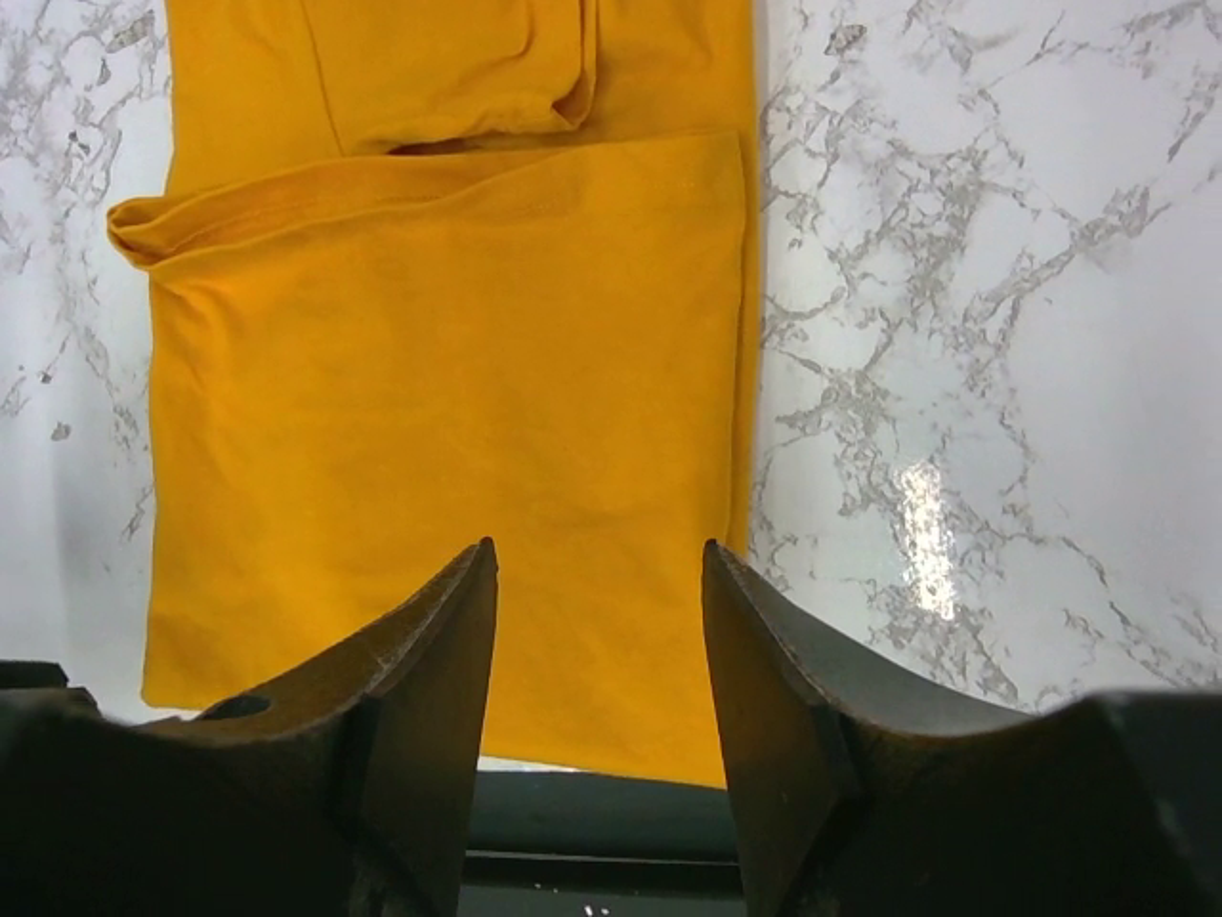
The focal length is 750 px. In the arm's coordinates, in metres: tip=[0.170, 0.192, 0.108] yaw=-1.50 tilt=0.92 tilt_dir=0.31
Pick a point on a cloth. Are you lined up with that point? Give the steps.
Cloth: pixel (443, 249)
Spot straight below the gripper: (685, 530)
Error right in the picture ≈ -0.083 m
Error up in the picture ≈ 0.097 m
Picture right, in the arm's axes = (cos(yaw), sin(yaw)) = (cos(-1.50), sin(-1.50)) = (0.071, -0.997)
Picture up, in the arm's axes = (-sin(yaw), cos(yaw)) = (0.997, 0.071)
Move = error right × picture right + error up × picture up = -0.083 × (0.071, -0.997) + 0.097 × (0.997, 0.071) = (0.091, 0.090) m
New position = tip + move = (0.170, 0.192) + (0.091, 0.090) = (0.261, 0.282) m
Distance to move = √(0.091² + 0.090²) = 0.128 m
Lined up (within 0.02 m)? 0.128 ≥ 0.02, so no
